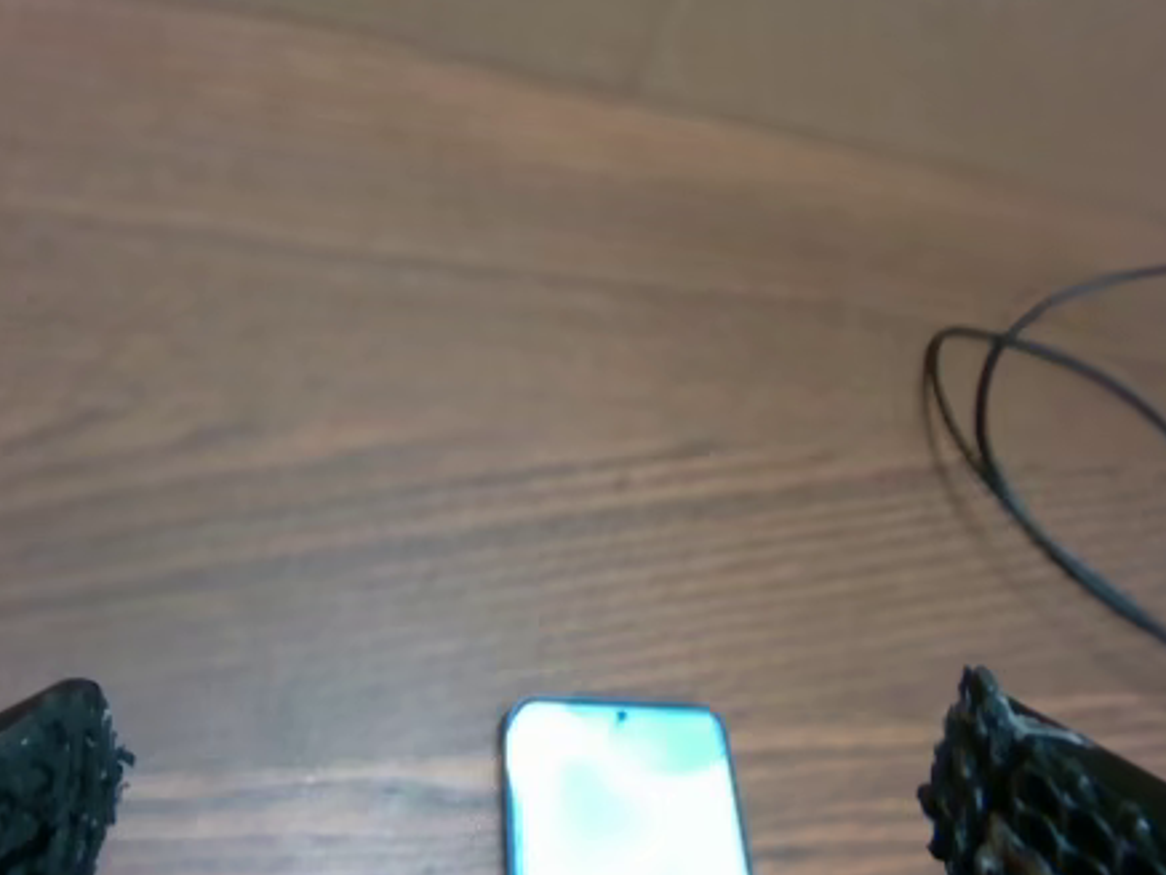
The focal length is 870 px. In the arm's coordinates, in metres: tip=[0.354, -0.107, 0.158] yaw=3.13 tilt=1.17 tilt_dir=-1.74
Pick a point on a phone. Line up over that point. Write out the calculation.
Phone: at (620, 769)
Spot straight below the gripper: below the image
Gap right in the image ≈ 0.085 m
Gap up in the image ≈ 0.053 m
Image right, in the arm's axes = (cos(yaw), sin(yaw)) = (cos(3.13), sin(3.13)) = (-1.000, 0.012)
Image up, in the arm's axes = (-sin(yaw), cos(yaw)) = (-0.012, -1.000)
Move = gap right * image right + gap up * image up = 0.085 * (-1.000, 0.012) + 0.053 * (-0.012, -1.000) = (-0.086, -0.052) m
Target = tip + move = (0.354, -0.107) + (-0.086, -0.052) = (0.268, -0.159) m
Length of the move = sqrt((-0.086)^2 + (-0.052)^2) = 0.100 m
Lined up before the move (within 0.02 m)? 0.100 >= 0.02, so no
